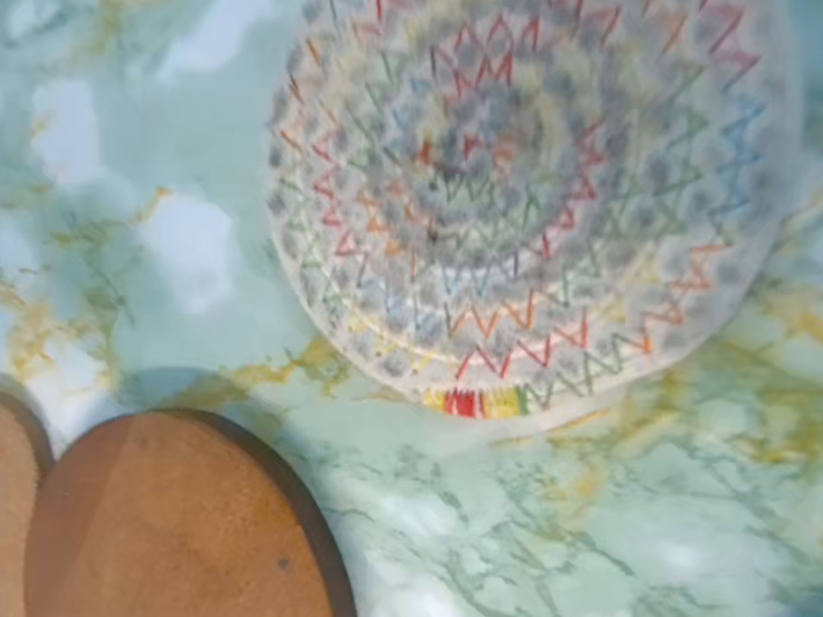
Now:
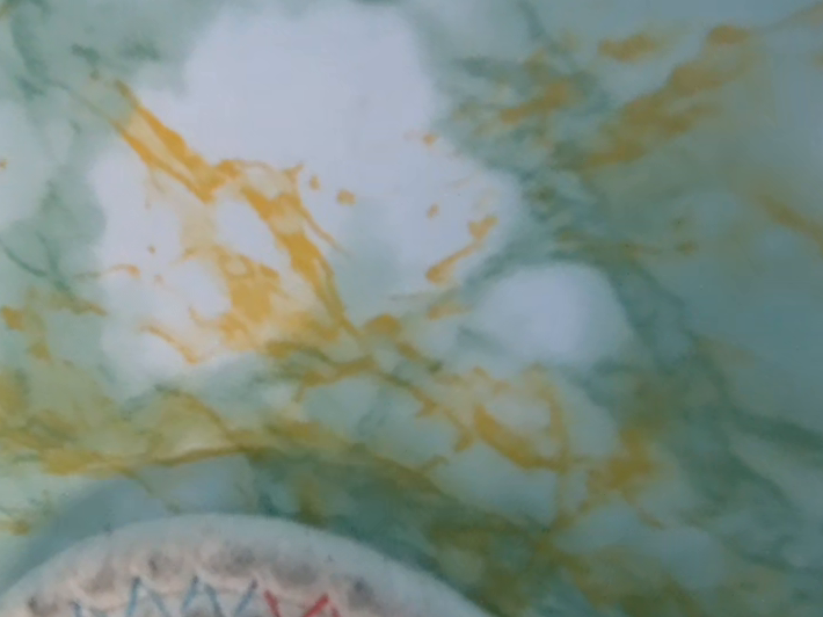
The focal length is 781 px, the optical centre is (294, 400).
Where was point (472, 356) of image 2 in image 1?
[807, 276]
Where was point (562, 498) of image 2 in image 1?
out of view
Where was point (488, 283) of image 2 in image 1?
out of view
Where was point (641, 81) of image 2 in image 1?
out of view
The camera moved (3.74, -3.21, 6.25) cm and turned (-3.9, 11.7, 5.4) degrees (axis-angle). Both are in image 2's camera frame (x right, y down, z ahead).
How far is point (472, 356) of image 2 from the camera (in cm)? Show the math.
Same point in image 1: (807, 276)
Lens distortion: small, but non-square pixels can throw off triangulation
Depth ~ 8.6 cm
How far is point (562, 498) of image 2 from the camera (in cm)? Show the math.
Same point in image 1: out of view, so can't triangulate
Depth ~ 8.6 cm
